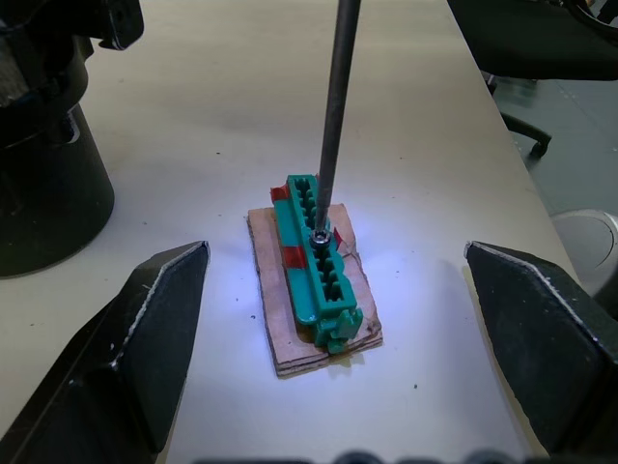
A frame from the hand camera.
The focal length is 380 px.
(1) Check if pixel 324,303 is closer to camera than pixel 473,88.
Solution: Yes.
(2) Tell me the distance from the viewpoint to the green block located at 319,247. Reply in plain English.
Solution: Depth: 9.1 centimetres.
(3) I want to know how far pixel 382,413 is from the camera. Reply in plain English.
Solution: Depth: 8.5 centimetres.
